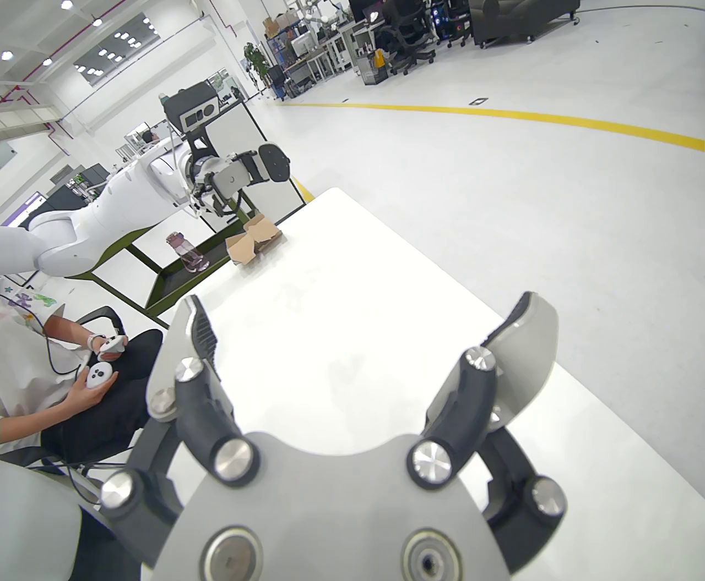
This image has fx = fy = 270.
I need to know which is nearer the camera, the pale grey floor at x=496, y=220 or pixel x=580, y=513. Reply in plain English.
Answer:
Out of the pale grey floor at x=496, y=220 and pixel x=580, y=513, closest to the camera is pixel x=580, y=513.
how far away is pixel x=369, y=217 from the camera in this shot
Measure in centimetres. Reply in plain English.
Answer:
Measured from the camera, pixel x=369, y=217 is 57.6 cm away.
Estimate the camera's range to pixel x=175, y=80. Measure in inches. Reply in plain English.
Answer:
Along the camera's viewing axis, pixel x=175, y=80 is 172.0 in out.
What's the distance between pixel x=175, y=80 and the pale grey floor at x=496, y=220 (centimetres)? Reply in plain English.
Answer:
Taking depth into account, pixel x=175, y=80 and the pale grey floor at x=496, y=220 are 585.2 cm apart.
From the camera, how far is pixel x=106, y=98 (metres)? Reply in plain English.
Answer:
Along the camera's viewing axis, pixel x=106, y=98 is 4.117 m out.
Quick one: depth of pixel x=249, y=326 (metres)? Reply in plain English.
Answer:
The estimated depth of pixel x=249, y=326 from the camera is 0.530 m.
